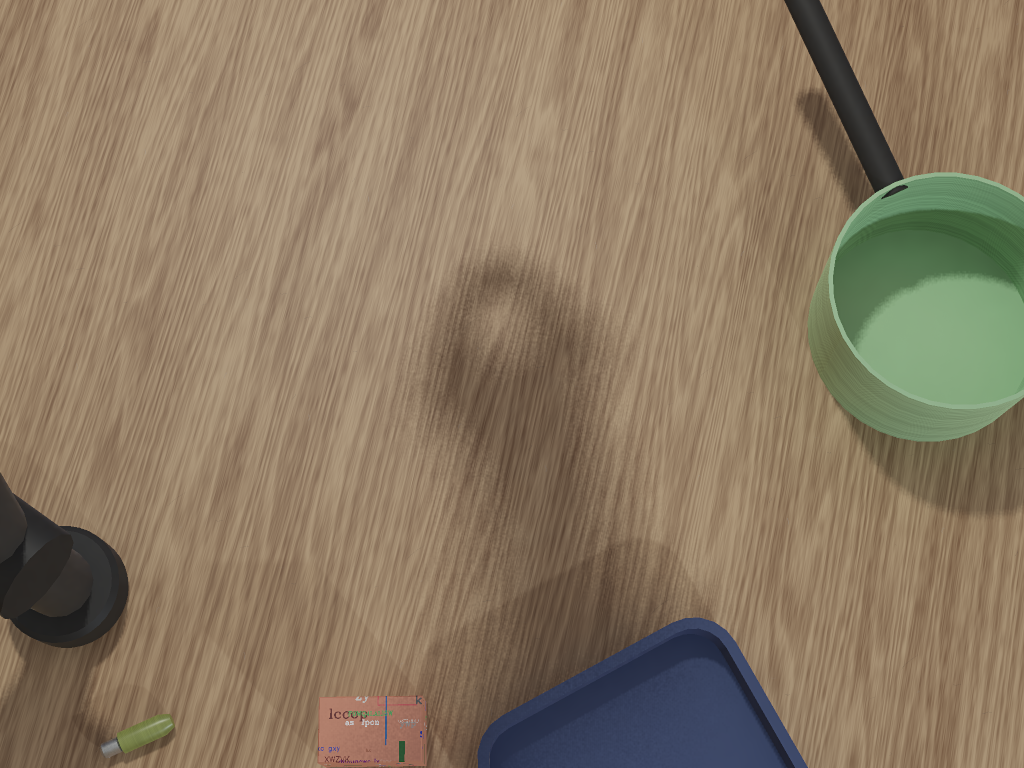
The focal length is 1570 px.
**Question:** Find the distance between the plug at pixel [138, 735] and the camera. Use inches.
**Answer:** ~41.6 inches.

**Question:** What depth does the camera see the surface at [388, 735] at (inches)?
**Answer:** ~40.3 inches.

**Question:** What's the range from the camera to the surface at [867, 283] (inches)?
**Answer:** ~45.7 inches.

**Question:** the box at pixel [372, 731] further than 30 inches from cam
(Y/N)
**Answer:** Y.

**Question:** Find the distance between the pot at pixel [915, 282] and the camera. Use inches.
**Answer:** ~45.7 inches.

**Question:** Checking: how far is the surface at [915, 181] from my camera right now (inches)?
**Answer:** ~42.8 inches.

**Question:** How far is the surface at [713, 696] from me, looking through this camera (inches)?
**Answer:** ~42.3 inches.

